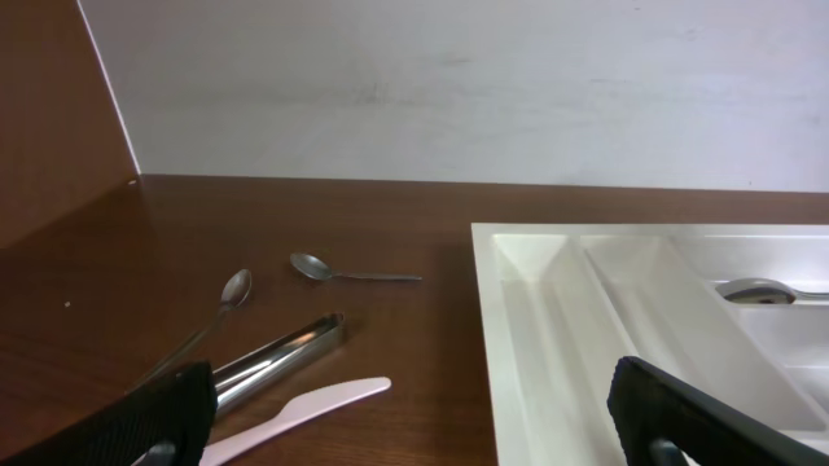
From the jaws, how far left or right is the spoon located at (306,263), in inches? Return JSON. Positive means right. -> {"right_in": -4.3}
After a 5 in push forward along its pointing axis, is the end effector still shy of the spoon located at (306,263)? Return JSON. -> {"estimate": true}
